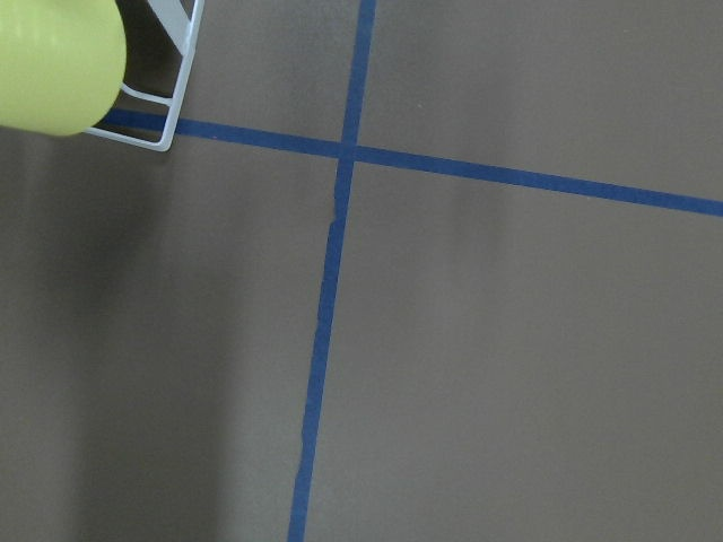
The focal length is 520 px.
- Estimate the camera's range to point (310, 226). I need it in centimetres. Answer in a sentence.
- Relative to the camera, point (310, 226) sits at a depth of 32.7 centimetres.
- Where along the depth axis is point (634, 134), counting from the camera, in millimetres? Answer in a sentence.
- The camera is separated from point (634, 134) by 347 millimetres.
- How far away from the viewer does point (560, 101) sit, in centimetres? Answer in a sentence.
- Along the camera's viewing axis, point (560, 101) is 34.2 centimetres out.
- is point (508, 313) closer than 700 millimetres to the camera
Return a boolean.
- True
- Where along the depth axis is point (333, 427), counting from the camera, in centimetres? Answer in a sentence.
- From the viewpoint of this photo, point (333, 427) is 32.9 centimetres away.
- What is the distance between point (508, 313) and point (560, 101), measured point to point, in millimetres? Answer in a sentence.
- In the real scene, point (508, 313) and point (560, 101) are separated by 143 millimetres, point to point.
